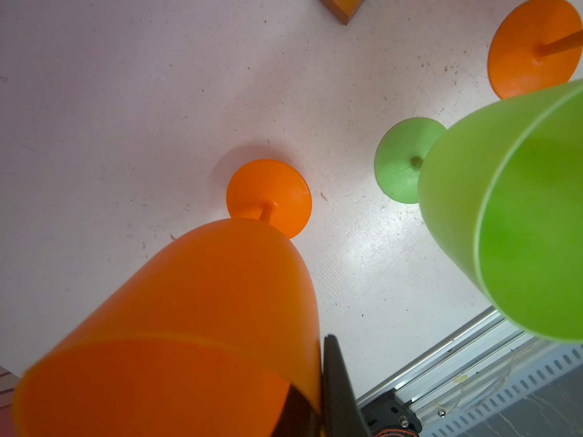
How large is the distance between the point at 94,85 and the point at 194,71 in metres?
0.093

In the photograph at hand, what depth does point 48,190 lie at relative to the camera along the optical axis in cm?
27.3

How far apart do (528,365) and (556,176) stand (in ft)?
0.940

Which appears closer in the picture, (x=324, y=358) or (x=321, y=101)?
(x=324, y=358)

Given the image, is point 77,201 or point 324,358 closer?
point 324,358

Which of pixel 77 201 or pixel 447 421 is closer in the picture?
pixel 77 201

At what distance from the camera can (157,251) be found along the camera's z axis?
0.280 meters

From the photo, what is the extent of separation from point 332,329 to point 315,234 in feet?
0.375

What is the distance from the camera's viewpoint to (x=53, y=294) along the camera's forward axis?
0.313 metres

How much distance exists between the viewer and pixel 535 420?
0.289 meters

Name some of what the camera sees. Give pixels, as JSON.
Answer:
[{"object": "upright orange wine glass", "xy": [207, 302]}]

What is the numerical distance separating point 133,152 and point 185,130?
5.7 cm

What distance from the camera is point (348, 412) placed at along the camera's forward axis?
0.060 metres

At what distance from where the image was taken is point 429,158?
4.53 inches

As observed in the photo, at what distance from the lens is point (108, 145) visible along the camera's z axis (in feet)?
0.824

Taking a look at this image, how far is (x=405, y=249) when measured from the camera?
24.7 cm

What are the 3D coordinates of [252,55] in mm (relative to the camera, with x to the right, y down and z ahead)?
(-32, -130, 212)

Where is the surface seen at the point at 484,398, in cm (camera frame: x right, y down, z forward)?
(24.3, 21.3, 28.8)
